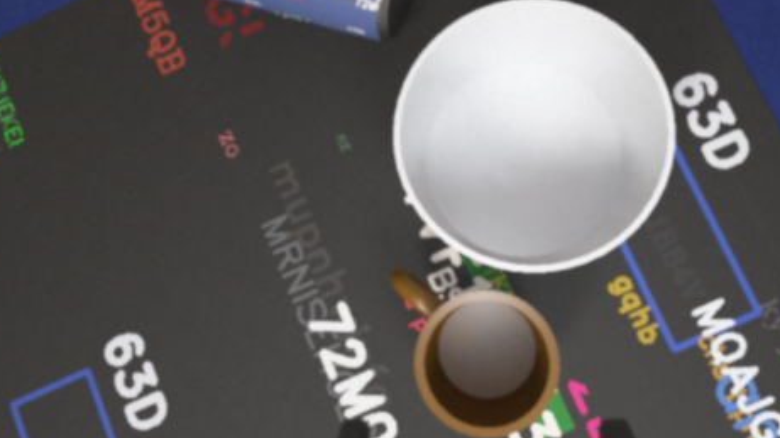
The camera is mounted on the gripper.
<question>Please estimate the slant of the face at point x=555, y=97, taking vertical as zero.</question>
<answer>about 90 deg</answer>
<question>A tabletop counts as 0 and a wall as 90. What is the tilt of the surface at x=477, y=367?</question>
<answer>about 0 deg</answer>
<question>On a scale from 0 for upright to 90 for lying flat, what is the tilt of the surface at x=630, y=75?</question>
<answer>about 2 deg</answer>
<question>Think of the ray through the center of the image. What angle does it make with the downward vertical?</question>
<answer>about 10 deg</answer>
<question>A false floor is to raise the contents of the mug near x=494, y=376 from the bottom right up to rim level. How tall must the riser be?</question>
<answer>about 56mm</answer>
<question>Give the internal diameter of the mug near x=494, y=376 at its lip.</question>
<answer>about 63mm</answer>
